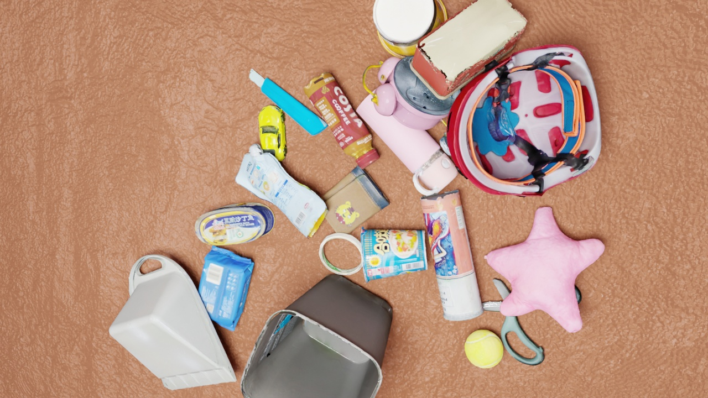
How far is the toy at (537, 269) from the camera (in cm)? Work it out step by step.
Opposite edges: (548, 206), (516, 316)
Actual size across the line of sight: about 18.9 cm
Size in the image = sqrt((548 - 516)^2 + (316 - 206)^2) = 115 px
Focal length: about 510 px
Depth = focal length * actual size / size in the image = 510 * 18.9 / 115 = 83.8 cm
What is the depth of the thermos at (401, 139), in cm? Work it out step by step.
Opposite edges: (369, 95), (444, 188)
Actual size across the line of sight: about 20.2 cm
Size in the image = sqrt((444 - 369)^2 + (188 - 95)^2) = 119 px
Depth = focal length * actual size / size in the image = 510 * 20.2 / 119 = 86.6 cm
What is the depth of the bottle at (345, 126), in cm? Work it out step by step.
Opposite edges: (314, 77), (370, 163)
Actual size across the line of sight: about 18.0 cm
Size in the image = sqrt((370 - 314)^2 + (163 - 77)^2) = 103 px
Depth = focal length * actual size / size in the image = 510 * 18.0 / 103 = 89.1 cm
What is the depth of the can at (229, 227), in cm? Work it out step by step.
Opposite edges: (195, 230), (274, 218)
Actual size across the line of sight: about 15.3 cm
Size in the image = sqrt((274 - 195)^2 + (230 - 218)^2) = 80 px
Depth = focal length * actual size / size in the image = 510 * 15.3 / 80 = 97.5 cm
